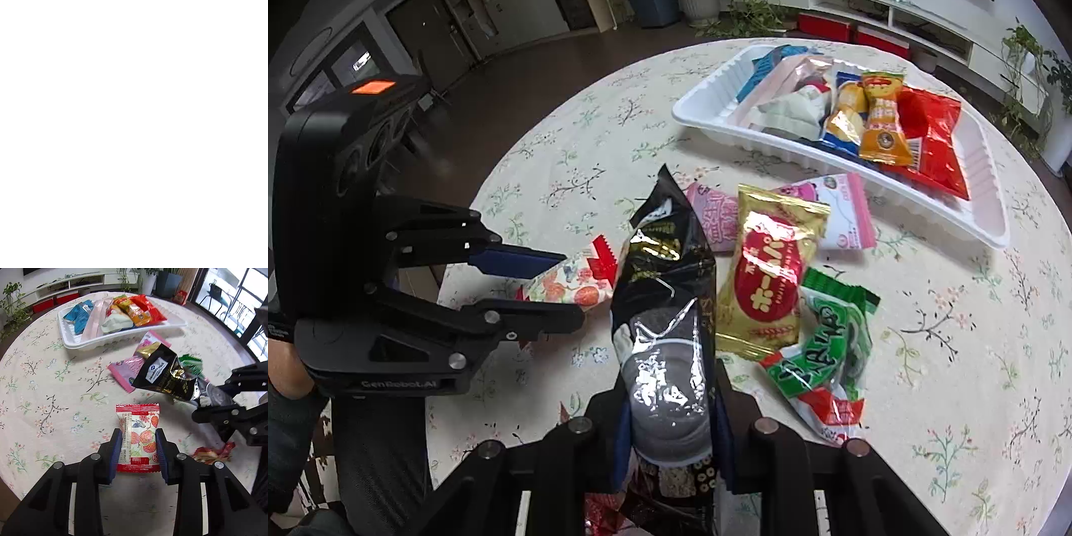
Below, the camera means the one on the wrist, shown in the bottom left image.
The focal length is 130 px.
Prompt: The red-and-white fruit-print snack packet at (138,433) or the white tray at (121,335), farther from camera?
Response: the white tray

Prompt: Please tell me the depth of the spot at pixel (111,425) as seen from the camera.
Response: 0.165 m

Prompt: Can you estimate how far the white tray at (121,335) is from the red-and-white fruit-print snack packet at (138,433)?
Response: 0.186 m

Prompt: What's the z-distance of the spot at pixel (49,441) from the camera?
Response: 0.141 m

